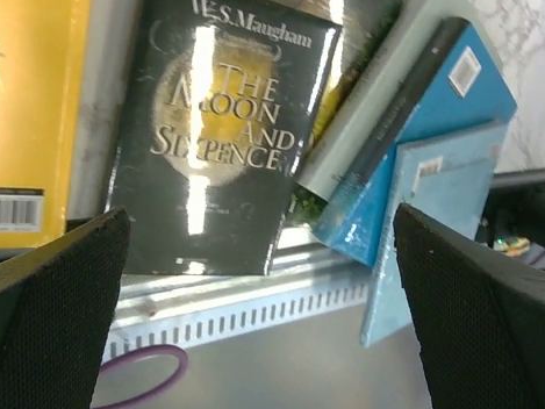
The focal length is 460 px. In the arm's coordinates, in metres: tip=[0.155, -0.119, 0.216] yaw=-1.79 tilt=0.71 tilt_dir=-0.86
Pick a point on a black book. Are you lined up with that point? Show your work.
Black book: pixel (229, 70)
Where the gripper would land if lowered vertically: (137, 110)
Error right in the image ≈ 0.066 m
Error up in the image ≈ 0.022 m
Image right, in the arm's axes = (cos(yaw), sin(yaw)) = (cos(-1.79), sin(-1.79)) = (-0.217, -0.976)
Image up, in the arm's axes = (-sin(yaw), cos(yaw)) = (0.976, -0.217)
Move = error right * image right + error up * image up = 0.066 * (-0.217, -0.976) + 0.022 * (0.976, -0.217) = (0.007, -0.069) m
Goal = tip + move = (0.155, -0.119) + (0.007, -0.069) = (0.162, -0.188) m
Length of the move = sqrt(0.007^2 + (-0.069)^2) = 0.069 m
Lined up (within 0.02 m)? 0.069 >= 0.02, so no
